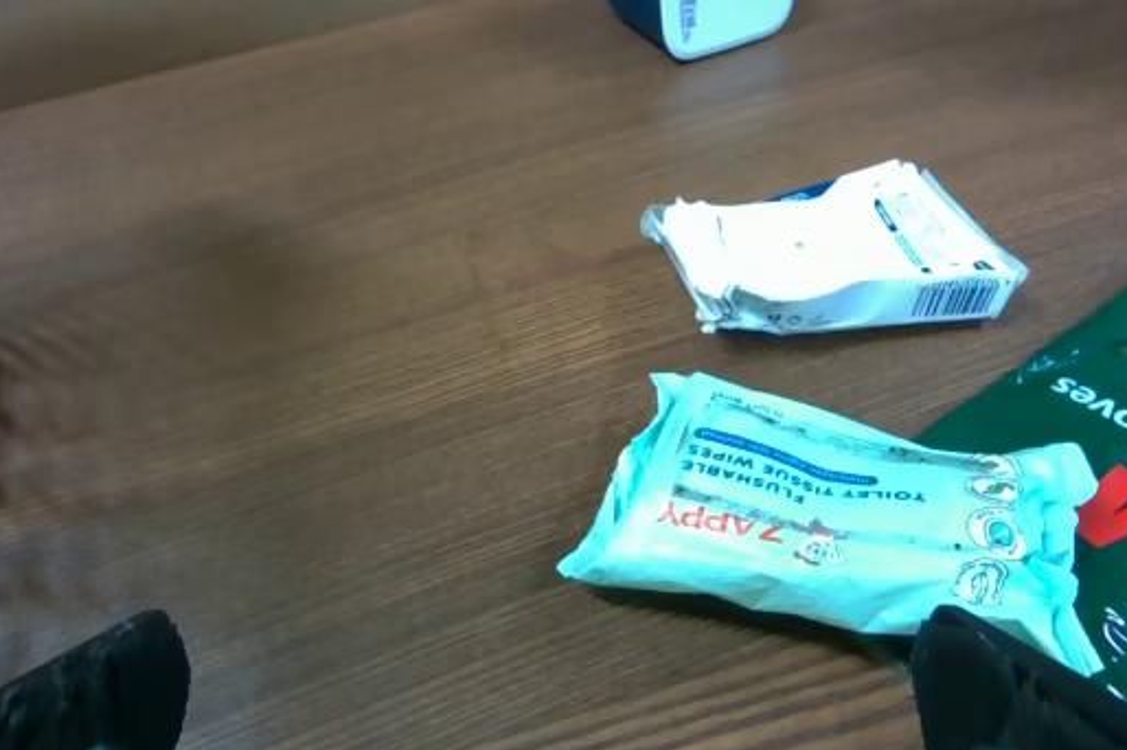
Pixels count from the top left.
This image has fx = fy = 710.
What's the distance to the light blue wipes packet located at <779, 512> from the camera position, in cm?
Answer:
roughly 18.1cm
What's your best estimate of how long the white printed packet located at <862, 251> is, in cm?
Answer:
roughly 11.8cm
